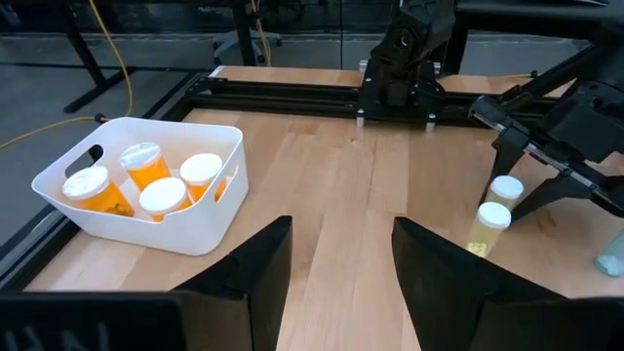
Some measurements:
the point at 122,39 observed depth (meters) = 3.57
estimated 3D distance, the point at 593,130 to the point at 22,74 (meters) = 4.14
farther-by the point at 307,35 vs the point at 16,186 (meters) = 1.44
estimated depth of the point at 22,74 (meters) = 2.96
d(the point at 307,35, the point at 496,270) (meters) = 3.47
